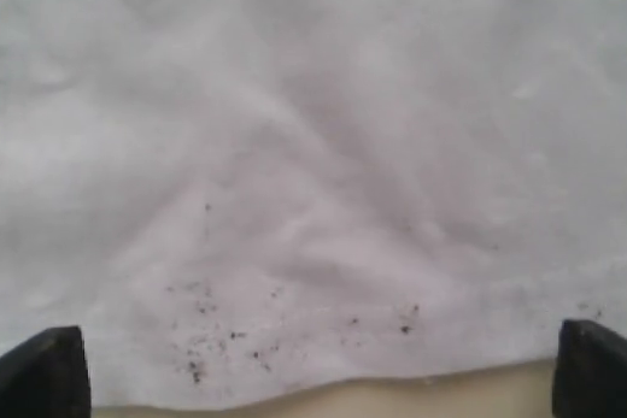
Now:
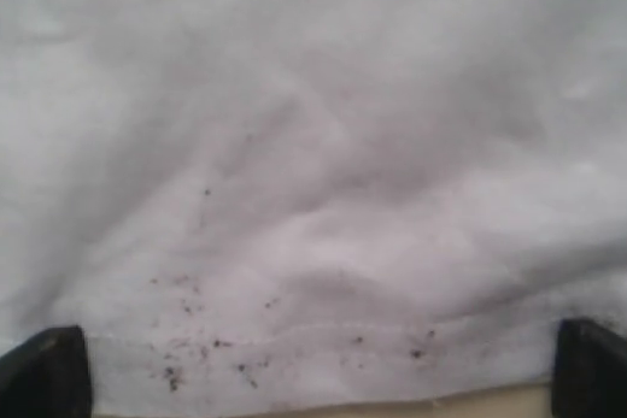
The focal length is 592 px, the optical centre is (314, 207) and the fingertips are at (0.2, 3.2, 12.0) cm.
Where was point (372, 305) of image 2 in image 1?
[363, 290]
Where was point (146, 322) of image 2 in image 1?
[167, 324]
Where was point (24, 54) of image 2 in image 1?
[36, 103]
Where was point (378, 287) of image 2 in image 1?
[366, 274]
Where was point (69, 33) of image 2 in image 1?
[72, 79]
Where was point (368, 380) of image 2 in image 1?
[366, 356]
